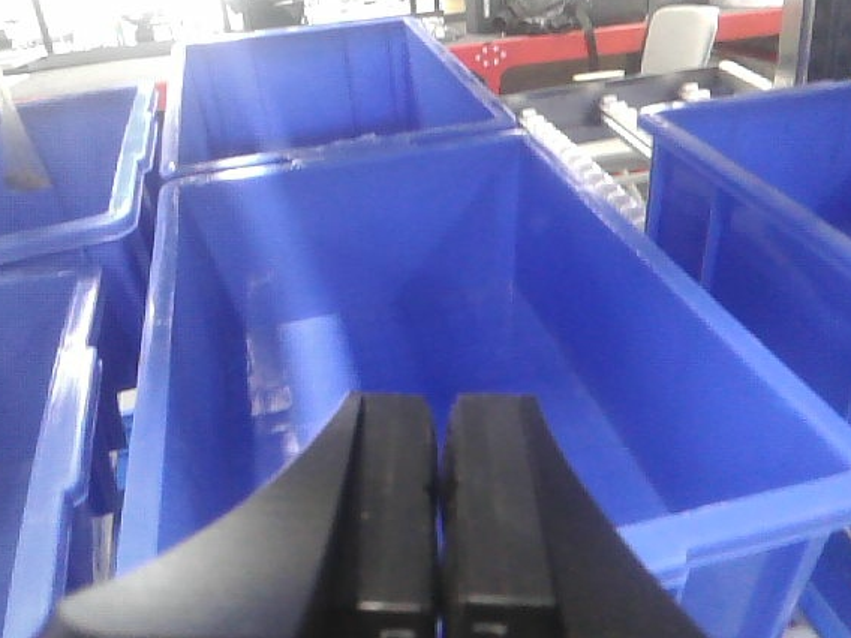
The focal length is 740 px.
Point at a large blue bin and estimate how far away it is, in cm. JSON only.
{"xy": [439, 270], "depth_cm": 75.8}
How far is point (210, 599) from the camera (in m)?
0.06
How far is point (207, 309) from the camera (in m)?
0.63
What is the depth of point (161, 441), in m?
0.38
